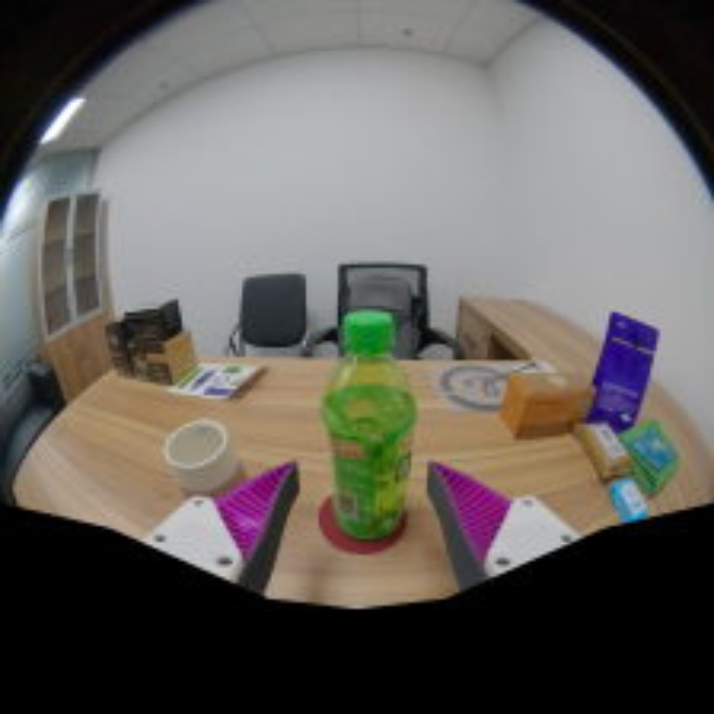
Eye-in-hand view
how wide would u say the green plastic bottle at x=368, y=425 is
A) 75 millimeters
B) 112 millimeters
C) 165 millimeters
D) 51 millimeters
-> D) 51 millimeters
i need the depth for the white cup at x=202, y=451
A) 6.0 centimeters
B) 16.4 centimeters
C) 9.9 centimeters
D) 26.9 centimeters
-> D) 26.9 centimeters
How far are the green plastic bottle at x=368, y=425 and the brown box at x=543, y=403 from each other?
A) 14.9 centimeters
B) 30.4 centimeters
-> B) 30.4 centimeters
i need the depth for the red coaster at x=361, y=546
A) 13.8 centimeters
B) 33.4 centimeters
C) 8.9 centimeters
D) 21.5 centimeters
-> D) 21.5 centimeters
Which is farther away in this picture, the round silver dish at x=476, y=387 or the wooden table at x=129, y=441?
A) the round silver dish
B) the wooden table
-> A) the round silver dish
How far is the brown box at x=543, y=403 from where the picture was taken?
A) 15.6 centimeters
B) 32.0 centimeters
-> B) 32.0 centimeters
